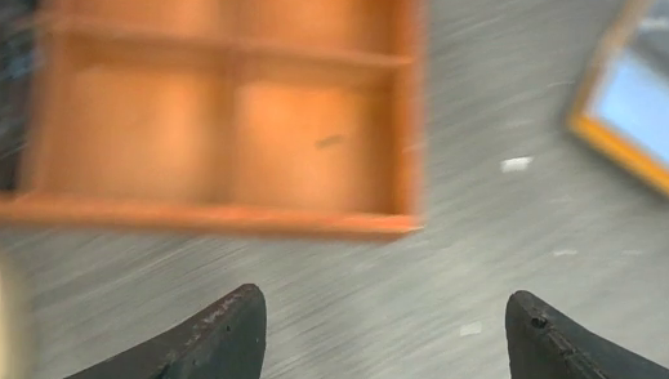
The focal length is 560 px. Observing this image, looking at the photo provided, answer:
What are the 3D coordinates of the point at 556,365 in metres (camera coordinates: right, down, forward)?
(0.040, 0.032, 0.095)

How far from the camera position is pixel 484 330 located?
1.022 ft

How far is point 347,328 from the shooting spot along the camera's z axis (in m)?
0.302

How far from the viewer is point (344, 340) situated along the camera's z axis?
0.985 feet

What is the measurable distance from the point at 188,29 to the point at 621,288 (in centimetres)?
30.0

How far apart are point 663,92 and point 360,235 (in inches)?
8.88

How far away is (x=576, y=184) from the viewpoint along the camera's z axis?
0.340 metres

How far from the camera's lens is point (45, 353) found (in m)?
0.280

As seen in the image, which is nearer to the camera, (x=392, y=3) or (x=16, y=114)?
(x=16, y=114)

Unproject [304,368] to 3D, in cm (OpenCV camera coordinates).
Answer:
(-1.5, 9.5, 29.4)

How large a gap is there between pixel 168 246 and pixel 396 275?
12.3 centimetres

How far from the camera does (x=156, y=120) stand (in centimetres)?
31.1

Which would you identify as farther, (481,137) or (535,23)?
(535,23)

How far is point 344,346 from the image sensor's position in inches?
11.80

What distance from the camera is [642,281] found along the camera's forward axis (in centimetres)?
33.2

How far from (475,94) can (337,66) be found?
9.5cm

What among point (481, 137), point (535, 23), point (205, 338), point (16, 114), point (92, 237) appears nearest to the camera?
point (205, 338)

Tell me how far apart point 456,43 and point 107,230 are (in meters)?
0.229

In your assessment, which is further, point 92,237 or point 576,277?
point 576,277

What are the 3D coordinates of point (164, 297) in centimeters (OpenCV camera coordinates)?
(-8.7, 5.6, 29.4)

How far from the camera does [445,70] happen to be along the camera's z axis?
1.132 feet

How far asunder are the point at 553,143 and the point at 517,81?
0.150 feet

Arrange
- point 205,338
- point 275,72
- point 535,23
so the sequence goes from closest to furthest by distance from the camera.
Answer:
point 205,338 < point 275,72 < point 535,23
